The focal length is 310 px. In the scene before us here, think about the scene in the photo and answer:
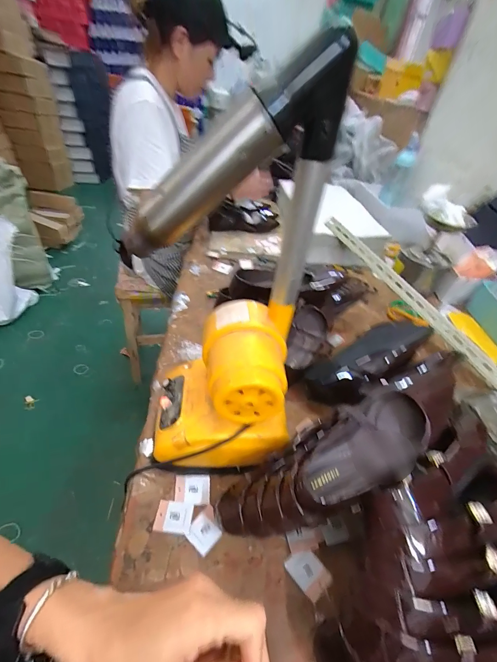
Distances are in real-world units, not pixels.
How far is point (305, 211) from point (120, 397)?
139.1 cm

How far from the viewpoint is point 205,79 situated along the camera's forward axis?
1.074 meters

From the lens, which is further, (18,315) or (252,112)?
(18,315)

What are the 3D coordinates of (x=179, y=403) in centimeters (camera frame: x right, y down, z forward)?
(-11.1, 11.7, 48.3)

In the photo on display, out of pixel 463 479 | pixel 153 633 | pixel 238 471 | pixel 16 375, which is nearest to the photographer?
pixel 153 633

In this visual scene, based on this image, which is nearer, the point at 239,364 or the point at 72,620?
the point at 72,620

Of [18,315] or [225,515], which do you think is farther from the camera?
[18,315]

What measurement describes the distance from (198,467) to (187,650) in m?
0.274

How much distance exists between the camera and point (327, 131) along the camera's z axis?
0.973ft

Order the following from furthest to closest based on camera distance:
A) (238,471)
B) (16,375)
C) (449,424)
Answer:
(16,375), (238,471), (449,424)

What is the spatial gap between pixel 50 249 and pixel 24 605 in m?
2.570

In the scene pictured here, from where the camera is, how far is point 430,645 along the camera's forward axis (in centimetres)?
27.2

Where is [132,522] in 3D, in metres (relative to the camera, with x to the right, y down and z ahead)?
(-0.158, 0.261, 0.403)

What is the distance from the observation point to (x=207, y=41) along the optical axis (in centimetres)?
87.8

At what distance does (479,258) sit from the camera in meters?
0.848

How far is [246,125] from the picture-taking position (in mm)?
296

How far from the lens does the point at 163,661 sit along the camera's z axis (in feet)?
0.594

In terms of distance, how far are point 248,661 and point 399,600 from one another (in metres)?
0.172

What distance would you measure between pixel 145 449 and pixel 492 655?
46.0 centimetres

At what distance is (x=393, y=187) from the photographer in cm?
134.8

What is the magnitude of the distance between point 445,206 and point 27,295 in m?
2.047

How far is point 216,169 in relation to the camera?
1.009 ft

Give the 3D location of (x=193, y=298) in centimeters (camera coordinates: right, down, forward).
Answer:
(-14.4, -8.1, 80.4)
